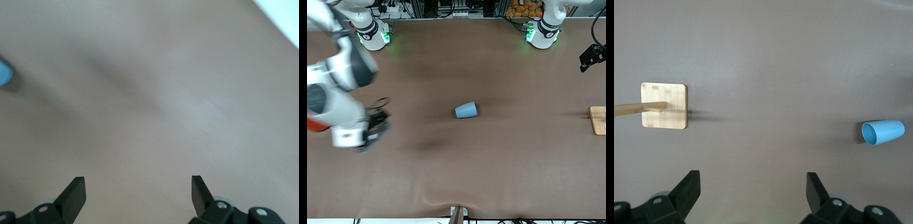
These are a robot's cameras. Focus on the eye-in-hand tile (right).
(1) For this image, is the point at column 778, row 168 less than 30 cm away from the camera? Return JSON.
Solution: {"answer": false}
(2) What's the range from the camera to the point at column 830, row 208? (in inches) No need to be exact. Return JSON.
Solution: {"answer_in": 4}
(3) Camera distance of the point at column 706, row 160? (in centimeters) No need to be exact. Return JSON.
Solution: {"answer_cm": 67}
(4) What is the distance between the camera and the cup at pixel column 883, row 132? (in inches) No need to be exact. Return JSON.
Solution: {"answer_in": 22}
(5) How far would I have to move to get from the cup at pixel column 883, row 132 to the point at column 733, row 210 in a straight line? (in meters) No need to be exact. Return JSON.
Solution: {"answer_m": 0.60}
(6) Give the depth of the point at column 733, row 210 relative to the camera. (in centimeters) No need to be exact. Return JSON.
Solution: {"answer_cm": 69}
